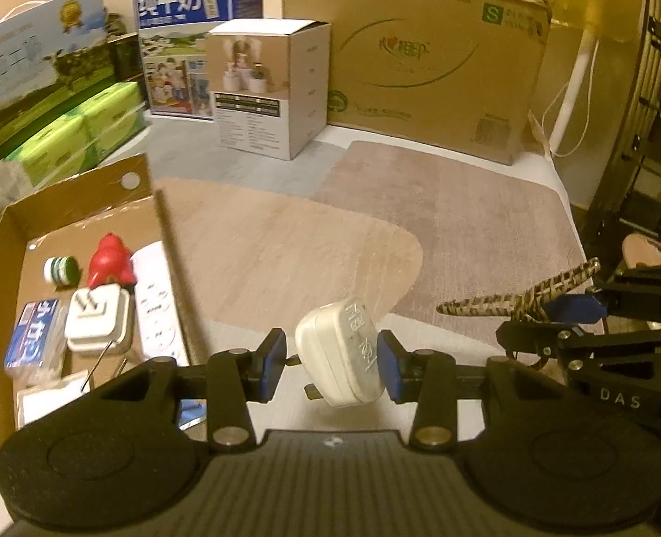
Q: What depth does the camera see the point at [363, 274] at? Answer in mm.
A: 336 millimetres or so.
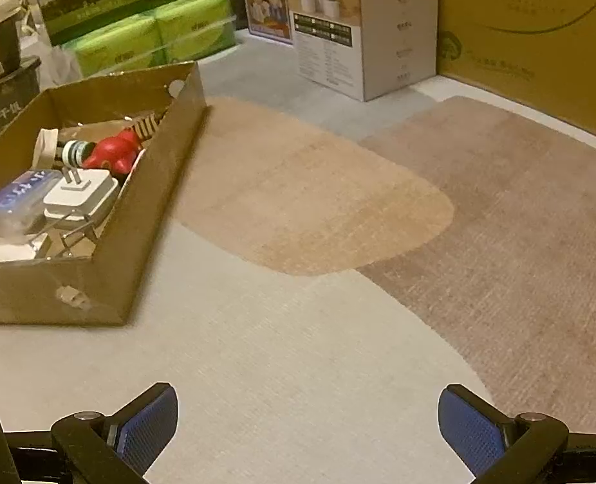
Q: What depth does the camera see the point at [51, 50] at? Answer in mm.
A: 633 millimetres or so.
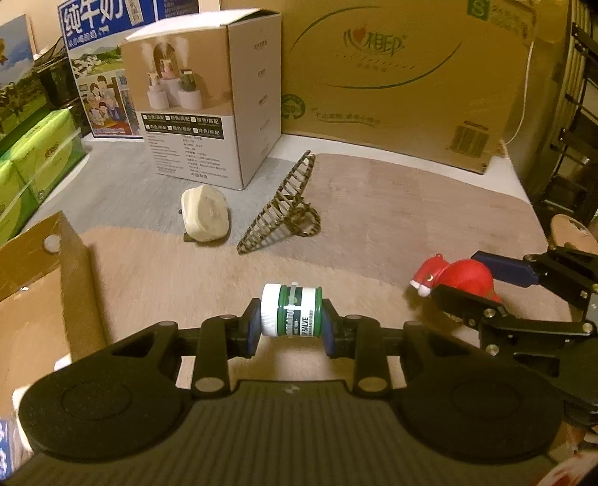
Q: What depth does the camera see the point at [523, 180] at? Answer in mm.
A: 730 millimetres or so.
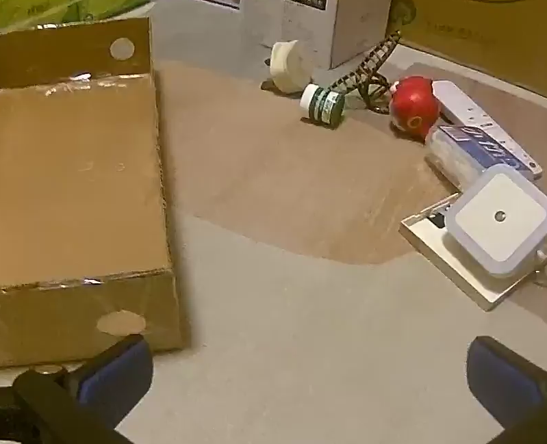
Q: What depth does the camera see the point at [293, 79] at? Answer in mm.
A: 471 millimetres or so.
